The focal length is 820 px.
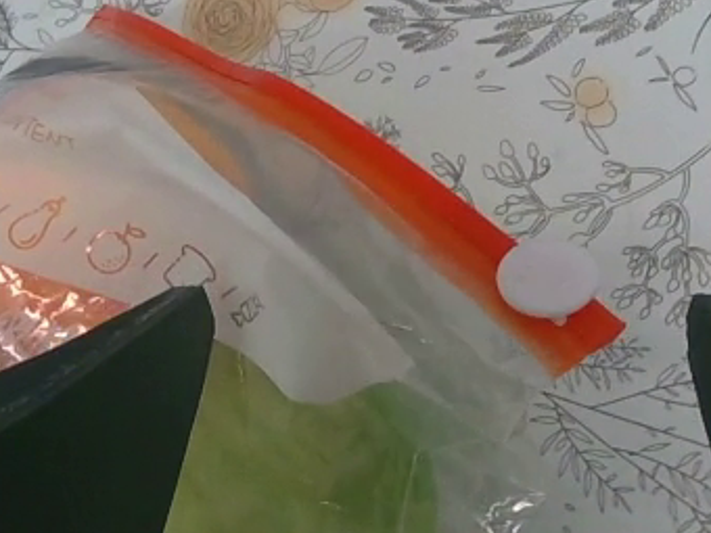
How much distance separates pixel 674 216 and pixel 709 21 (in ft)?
0.204

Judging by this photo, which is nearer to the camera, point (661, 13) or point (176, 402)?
point (176, 402)

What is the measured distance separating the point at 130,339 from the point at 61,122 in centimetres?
8.1

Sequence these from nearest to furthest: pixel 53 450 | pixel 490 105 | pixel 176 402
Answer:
pixel 53 450 → pixel 176 402 → pixel 490 105

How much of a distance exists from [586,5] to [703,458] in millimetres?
145

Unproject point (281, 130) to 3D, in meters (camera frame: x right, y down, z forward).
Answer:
(-0.015, -0.028, 0.173)

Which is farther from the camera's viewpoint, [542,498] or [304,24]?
[304,24]

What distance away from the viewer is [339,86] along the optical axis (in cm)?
28.5

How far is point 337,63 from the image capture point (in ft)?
0.938

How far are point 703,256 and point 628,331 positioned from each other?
0.032m

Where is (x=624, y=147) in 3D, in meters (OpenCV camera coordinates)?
(0.084, -0.037, 0.248)

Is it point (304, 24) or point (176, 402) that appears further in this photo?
point (304, 24)

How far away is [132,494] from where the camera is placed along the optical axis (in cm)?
12.5

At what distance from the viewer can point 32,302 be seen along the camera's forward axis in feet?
0.591

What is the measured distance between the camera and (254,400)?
0.585ft

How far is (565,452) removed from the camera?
24.9 cm

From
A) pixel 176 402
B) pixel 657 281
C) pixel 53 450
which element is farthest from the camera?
pixel 657 281

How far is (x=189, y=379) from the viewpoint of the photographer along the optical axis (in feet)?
0.485

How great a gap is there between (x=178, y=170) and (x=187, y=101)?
16 millimetres

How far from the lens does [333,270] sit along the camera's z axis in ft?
0.559

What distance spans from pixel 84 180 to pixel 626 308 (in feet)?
0.515

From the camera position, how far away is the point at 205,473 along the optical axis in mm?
179

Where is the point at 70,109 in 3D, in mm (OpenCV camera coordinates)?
(-62, -34, 185)
